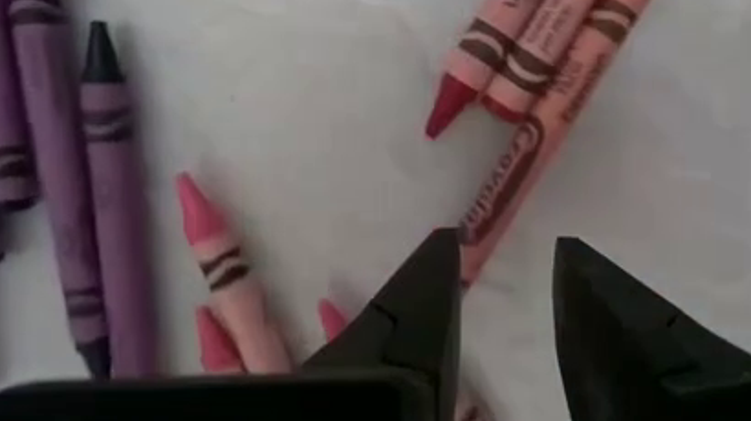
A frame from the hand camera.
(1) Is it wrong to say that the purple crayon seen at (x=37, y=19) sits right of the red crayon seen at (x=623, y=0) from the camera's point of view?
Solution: yes
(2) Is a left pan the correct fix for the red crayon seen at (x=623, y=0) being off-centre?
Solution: no
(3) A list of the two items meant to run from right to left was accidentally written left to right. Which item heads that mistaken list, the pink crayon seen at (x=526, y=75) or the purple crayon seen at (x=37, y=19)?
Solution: the purple crayon
